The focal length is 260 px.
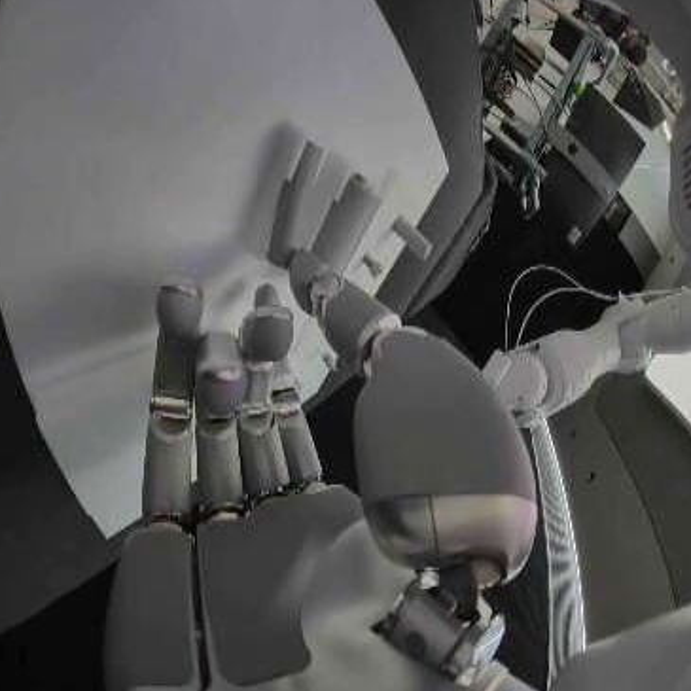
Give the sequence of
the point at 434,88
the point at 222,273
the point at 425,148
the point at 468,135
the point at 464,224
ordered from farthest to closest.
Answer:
the point at 464,224 > the point at 468,135 > the point at 425,148 > the point at 434,88 > the point at 222,273

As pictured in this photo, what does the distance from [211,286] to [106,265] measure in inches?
2.38

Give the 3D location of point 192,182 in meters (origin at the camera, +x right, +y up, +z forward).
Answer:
(-0.062, 0.054, 0.085)

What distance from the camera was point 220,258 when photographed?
0.403 feet

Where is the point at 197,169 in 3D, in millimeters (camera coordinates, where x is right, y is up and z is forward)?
(-59, 57, 83)

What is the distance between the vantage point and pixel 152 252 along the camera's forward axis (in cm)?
8.8

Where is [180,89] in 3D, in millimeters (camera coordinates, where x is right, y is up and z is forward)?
(-54, 70, 58)

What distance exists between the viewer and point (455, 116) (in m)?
0.224

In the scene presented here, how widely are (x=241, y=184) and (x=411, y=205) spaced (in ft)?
0.740

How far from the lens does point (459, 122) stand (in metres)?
0.240

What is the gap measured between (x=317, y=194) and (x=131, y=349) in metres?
0.123

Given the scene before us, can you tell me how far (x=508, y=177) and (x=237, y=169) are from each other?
5.049 feet

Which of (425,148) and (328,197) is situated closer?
(328,197)

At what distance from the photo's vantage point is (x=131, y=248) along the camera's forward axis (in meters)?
0.078

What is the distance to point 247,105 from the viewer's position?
81 millimetres

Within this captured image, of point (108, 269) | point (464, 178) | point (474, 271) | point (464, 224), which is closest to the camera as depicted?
point (108, 269)

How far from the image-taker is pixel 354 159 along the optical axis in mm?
154

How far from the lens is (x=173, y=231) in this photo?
0.091 meters

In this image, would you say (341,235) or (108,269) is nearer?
(108,269)

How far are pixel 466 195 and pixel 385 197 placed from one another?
41.0 cm

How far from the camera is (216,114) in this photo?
0.074m

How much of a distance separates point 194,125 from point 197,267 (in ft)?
0.192

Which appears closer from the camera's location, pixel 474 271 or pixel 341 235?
pixel 341 235
